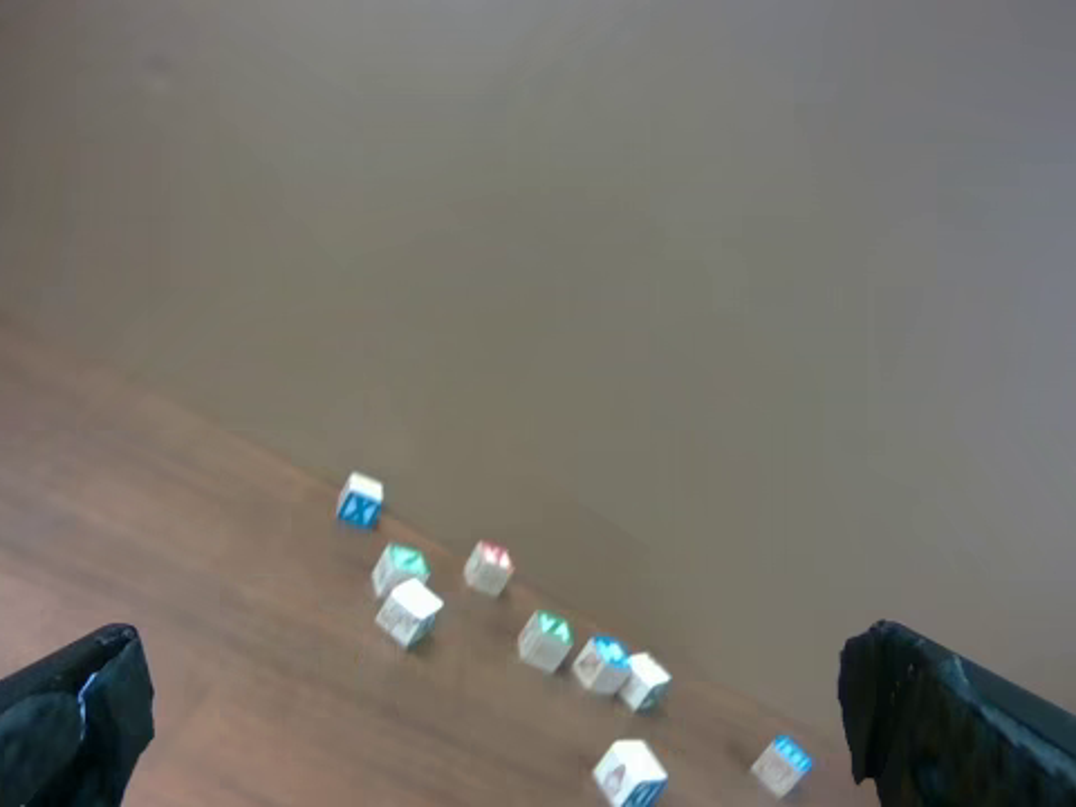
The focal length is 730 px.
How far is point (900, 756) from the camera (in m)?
0.09
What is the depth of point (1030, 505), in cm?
63.9
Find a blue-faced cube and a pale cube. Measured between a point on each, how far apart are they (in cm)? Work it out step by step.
Blue-faced cube: pixel (628, 774), depth: about 46.1 cm
Pale cube: pixel (409, 608), depth: about 49.6 cm
Gap across the image: about 17.4 cm
Depth gap = 49.6 - 46.1 = 3.5 cm
Total distance = sqrt(gap across the image^2 + depth gap^2) = sqrt(17.4^2 + 3.5^2) = 17.7 cm
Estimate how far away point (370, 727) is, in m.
0.42
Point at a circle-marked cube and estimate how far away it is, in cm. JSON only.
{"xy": [543, 642], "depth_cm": 56.0}
